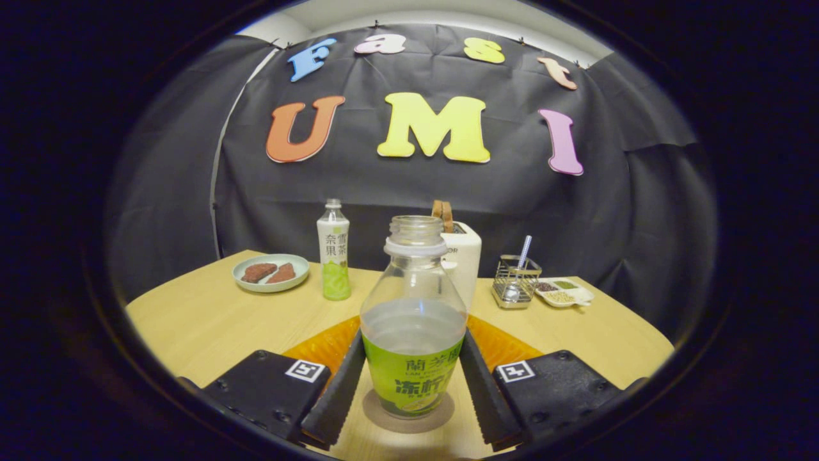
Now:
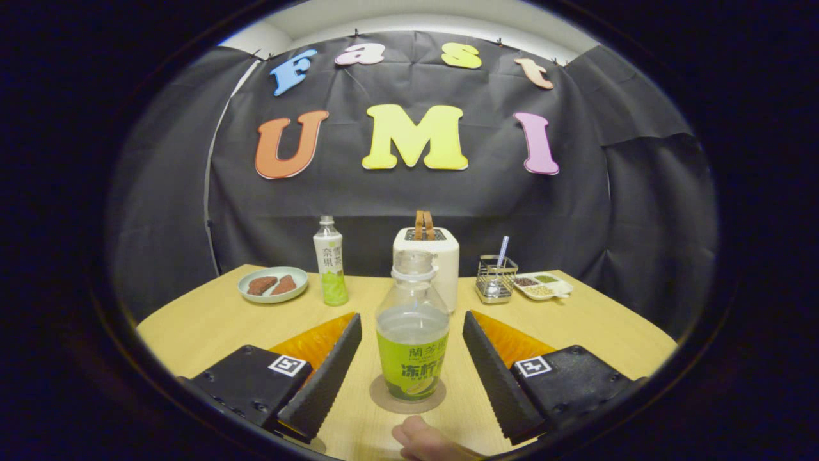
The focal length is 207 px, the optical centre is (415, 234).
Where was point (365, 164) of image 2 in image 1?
[380, 150]
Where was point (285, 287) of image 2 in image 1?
[283, 276]
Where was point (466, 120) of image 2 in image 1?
[489, 112]
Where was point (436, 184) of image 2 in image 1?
[454, 176]
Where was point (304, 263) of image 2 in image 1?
[308, 252]
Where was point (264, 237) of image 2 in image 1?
[270, 222]
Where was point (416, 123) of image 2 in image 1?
[436, 112]
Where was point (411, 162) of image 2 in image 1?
[429, 152]
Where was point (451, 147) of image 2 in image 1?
[472, 139]
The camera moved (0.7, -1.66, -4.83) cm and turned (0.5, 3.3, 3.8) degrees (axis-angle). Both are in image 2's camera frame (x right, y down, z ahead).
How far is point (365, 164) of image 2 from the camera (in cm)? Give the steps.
Match in image 1: (380, 150)
Lens distortion: too large to triangulate
Depth ≈ 61.4 cm
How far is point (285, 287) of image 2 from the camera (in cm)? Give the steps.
Match in image 1: (283, 276)
Lens distortion: too large to triangulate
Depth ≈ 44.2 cm
